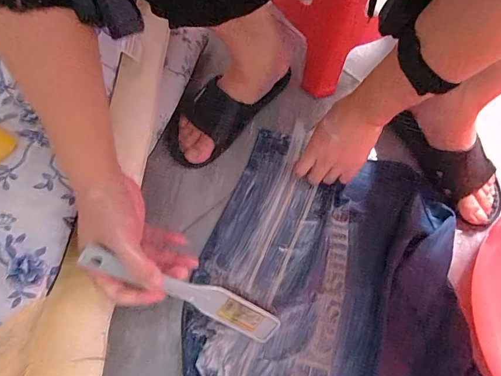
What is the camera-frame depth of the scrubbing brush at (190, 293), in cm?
36.8
